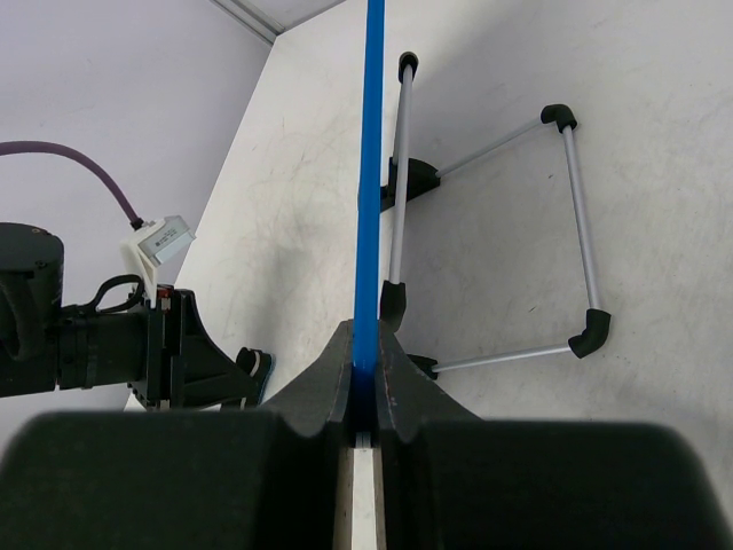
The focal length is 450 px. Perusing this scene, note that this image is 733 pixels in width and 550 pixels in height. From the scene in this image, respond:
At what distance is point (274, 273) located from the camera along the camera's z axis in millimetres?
490

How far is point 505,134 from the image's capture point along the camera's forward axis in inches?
12.18

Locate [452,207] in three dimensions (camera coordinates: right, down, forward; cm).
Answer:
(6.2, -5.3, 32.4)

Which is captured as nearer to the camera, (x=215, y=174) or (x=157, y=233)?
(x=157, y=233)

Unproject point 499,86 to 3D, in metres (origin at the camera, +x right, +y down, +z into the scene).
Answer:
(0.098, -0.144, 0.328)

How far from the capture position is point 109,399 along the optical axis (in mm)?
741

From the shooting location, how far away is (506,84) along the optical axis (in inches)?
12.76

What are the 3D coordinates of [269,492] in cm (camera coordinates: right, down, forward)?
(-0.8, 1.7, 3.6)

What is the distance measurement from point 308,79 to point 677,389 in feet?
1.808

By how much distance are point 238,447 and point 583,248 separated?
0.246 meters

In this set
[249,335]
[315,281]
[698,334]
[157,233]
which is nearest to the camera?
[698,334]

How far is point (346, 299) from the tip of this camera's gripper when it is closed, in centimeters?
23.4

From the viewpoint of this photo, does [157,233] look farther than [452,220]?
Yes

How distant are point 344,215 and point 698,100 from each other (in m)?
0.278

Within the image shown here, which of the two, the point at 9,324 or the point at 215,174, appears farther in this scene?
the point at 215,174

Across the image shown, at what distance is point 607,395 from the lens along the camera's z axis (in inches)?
8.33

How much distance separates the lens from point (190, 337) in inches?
14.26

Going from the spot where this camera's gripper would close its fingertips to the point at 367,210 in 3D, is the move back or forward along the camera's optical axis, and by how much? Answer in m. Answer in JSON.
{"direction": "back", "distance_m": 0.033}

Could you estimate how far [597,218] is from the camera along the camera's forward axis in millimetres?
242

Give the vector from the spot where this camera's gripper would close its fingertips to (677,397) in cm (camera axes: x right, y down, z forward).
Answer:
(13.6, 3.3, 4.2)

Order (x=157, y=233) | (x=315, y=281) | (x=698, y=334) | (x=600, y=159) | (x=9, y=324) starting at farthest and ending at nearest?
(x=315, y=281), (x=157, y=233), (x=9, y=324), (x=600, y=159), (x=698, y=334)

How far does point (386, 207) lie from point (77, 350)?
0.837ft

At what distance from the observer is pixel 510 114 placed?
31.2cm

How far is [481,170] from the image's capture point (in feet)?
1.032

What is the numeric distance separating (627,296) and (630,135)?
92 mm

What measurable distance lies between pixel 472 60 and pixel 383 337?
0.314 m

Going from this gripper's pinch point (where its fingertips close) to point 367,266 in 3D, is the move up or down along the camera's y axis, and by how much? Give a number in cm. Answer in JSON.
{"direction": "up", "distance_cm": 2.1}
